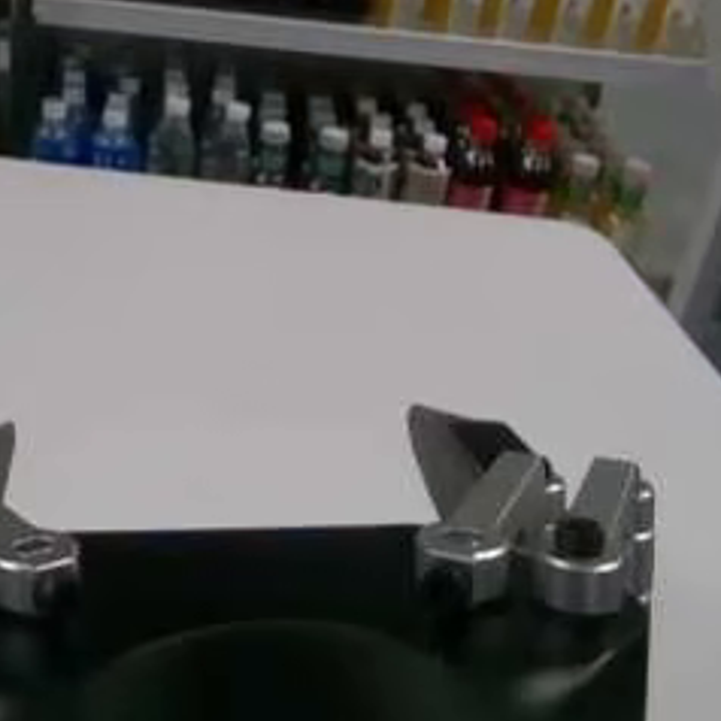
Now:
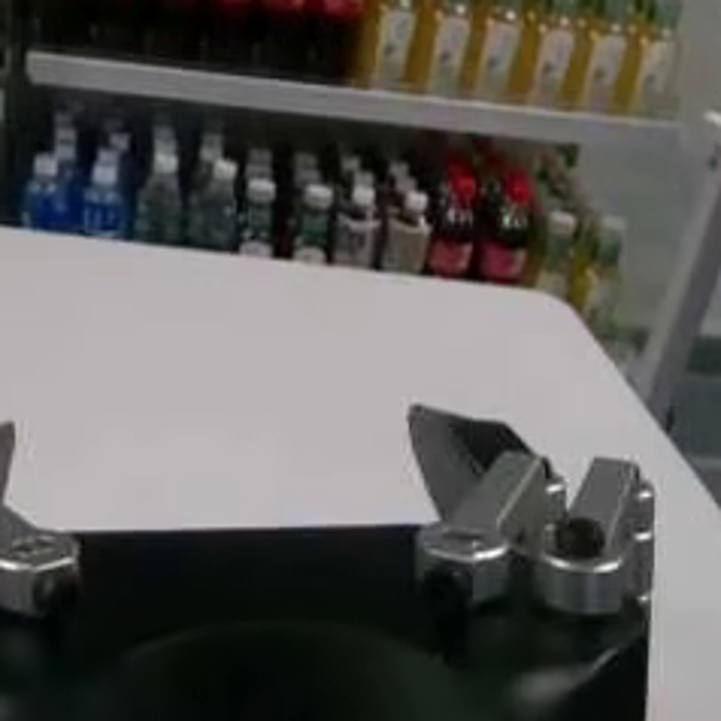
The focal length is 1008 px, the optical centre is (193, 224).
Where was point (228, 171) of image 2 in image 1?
[241, 113]
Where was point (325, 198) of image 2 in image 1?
[341, 141]
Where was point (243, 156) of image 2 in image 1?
[256, 98]
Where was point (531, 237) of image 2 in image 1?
[553, 179]
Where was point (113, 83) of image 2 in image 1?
[122, 23]
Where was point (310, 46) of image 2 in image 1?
out of view
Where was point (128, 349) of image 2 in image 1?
[140, 283]
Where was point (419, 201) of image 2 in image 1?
[438, 143]
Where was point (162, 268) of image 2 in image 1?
[175, 210]
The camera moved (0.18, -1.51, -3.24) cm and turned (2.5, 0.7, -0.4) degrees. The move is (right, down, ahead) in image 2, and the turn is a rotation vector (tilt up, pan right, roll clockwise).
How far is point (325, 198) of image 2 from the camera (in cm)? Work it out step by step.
Same point in image 1: (341, 141)
Lens distortion: small
Corrected for the turn = (341, 141) rotated by (-2.5, -0.7, 0.4) degrees = (328, 186)
Parallax in y = 186 − 198 = -12 px
Pixels from centre = 186 − 224 = -38 px
Depth = (focal length × move down − pixels from centre × move ahead) / parallax = (1008 × (-1.51) − (-38) × (-3.24)) / (-12) = (-1522.08 − 123.12) / (-12) = -1645.2 / (-12) = 137.1 cm
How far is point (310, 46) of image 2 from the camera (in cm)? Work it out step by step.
Same point in image 1: out of view, so can't triangulate
Depth by eye ≈ 134.4 cm
